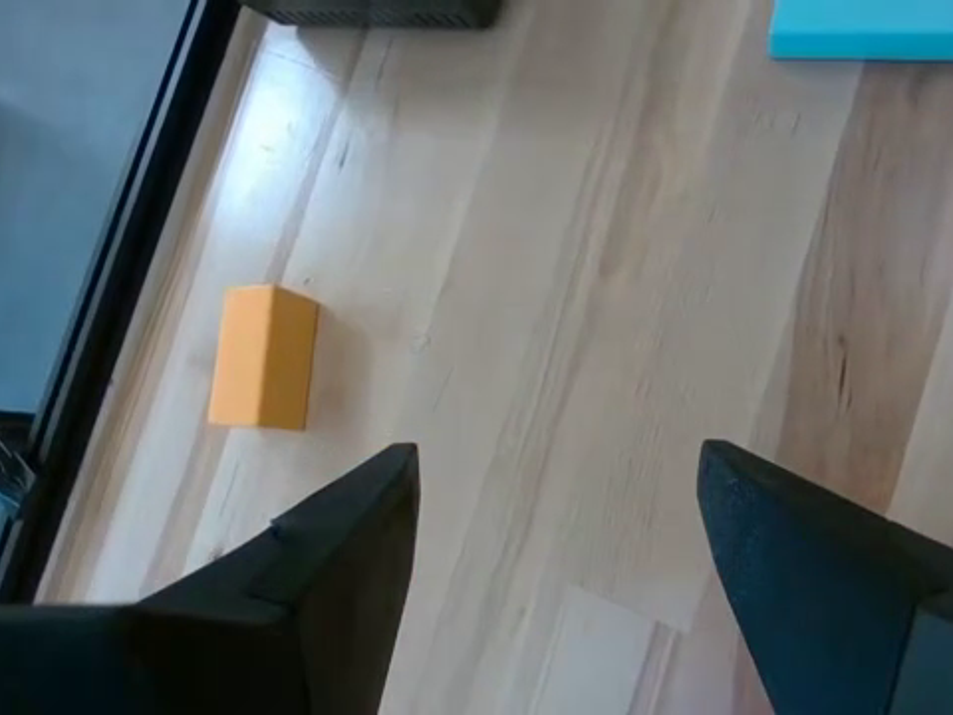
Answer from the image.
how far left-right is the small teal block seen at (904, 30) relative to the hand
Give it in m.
Right 0.116 metres
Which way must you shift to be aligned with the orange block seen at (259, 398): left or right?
Left
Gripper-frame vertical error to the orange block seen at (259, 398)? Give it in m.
Down 0.049 metres
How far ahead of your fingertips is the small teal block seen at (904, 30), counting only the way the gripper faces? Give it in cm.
13.2 centimetres
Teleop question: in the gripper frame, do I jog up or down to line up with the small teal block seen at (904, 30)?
Up
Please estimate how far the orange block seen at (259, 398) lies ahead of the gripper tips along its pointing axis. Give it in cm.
14.9 centimetres
